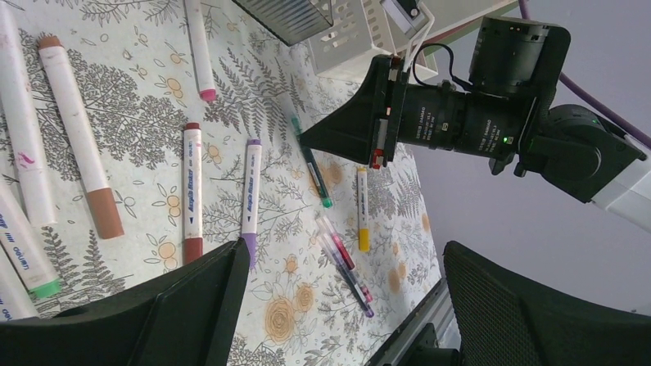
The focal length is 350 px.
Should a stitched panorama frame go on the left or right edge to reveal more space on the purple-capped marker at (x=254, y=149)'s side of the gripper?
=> Left
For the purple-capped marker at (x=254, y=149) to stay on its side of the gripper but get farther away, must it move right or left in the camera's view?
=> Left
